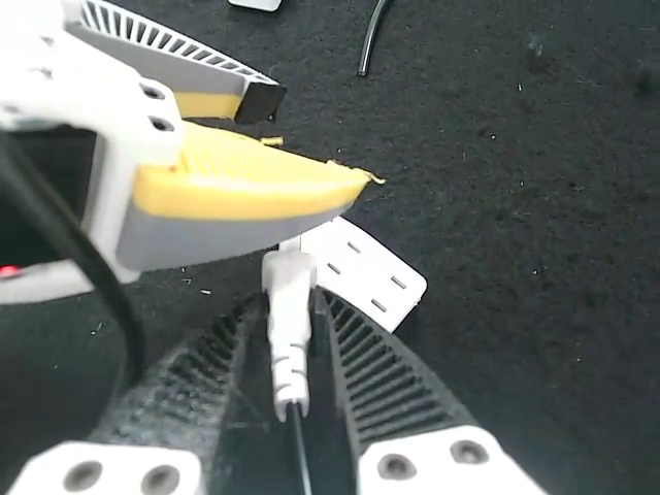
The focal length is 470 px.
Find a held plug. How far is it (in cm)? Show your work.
Position in the image: (286, 330)
Edges: (267, 335), (310, 335)
Size in the image = 310 − 267 = 43 px
Actual size ≈ 1.1 cm
Distance = focal length × actual size / size in the image = 470 × 1.1 / 43 = 12.0 cm
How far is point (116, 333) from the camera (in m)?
0.181
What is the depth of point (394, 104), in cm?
23.8
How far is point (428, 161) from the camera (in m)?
0.222
